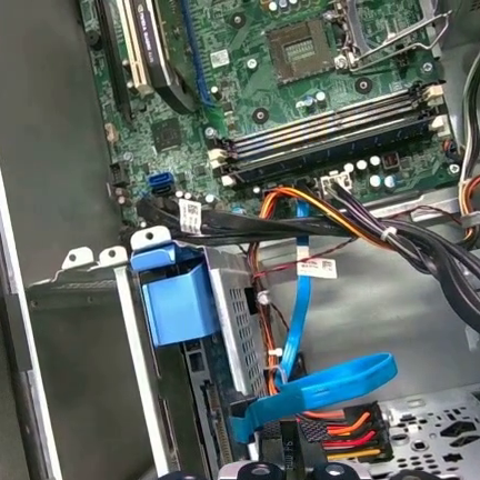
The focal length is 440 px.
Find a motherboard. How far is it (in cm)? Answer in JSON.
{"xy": [233, 99], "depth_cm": 32.3}
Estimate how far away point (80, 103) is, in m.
0.313
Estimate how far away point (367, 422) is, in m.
0.181
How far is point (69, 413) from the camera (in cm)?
22.4
